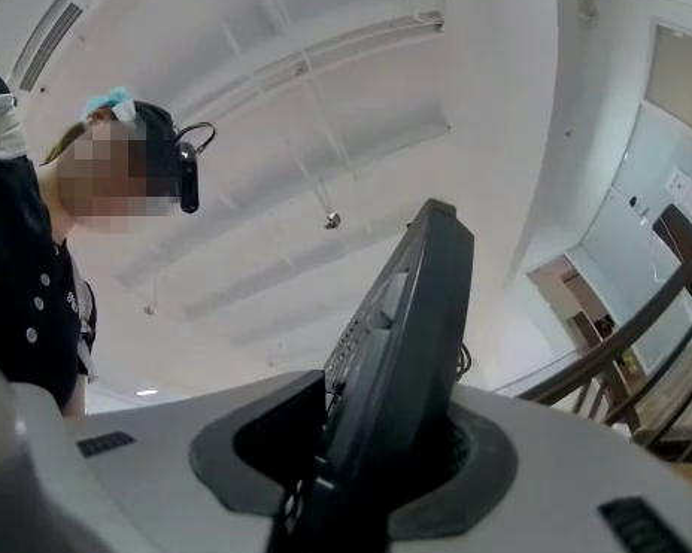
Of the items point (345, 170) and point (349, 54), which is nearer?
point (349, 54)

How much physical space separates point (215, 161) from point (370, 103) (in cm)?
182.6

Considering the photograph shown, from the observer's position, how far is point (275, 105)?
1.863 m

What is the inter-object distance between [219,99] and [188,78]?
1.173ft

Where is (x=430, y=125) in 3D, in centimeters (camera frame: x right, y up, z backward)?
(100.4, 180.0, -229.6)

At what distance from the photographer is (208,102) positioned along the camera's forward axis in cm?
158.0

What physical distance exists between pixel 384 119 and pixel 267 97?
1260 millimetres

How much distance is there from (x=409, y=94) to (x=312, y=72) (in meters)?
1.066

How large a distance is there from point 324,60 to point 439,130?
5.135 feet

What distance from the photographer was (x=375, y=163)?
8.536 feet

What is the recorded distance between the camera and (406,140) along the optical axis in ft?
7.931

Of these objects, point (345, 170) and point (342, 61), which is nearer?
point (342, 61)

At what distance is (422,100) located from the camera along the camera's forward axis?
2.039 metres

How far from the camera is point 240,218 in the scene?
9.299ft

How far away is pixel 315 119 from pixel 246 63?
883 millimetres

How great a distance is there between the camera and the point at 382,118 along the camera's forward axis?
2175mm

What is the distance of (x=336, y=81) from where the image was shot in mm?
1782

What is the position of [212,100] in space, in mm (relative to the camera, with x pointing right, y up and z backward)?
(-1244, 1590, -1582)

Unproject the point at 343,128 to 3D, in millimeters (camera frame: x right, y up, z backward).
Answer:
(-34, 1622, -2216)

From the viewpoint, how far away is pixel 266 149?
7.361ft
